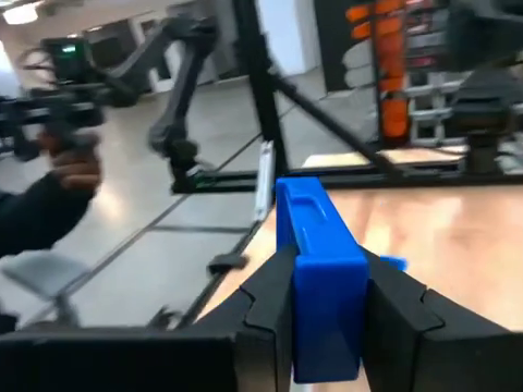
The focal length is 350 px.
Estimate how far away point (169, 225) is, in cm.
256.3
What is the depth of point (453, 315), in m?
0.062
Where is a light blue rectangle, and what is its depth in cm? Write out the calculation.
Position in the image: (319, 271)
Edges: (293, 281), (369, 271)
Size in pixels = √((369 - 293)² + (281 - 271)²) = 77 px
Actual size ≈ 1.8 cm
Distance = focal length · actual size / size in pixels = 350 · 1.8 / 77 = 8.2 cm
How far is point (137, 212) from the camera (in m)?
2.897
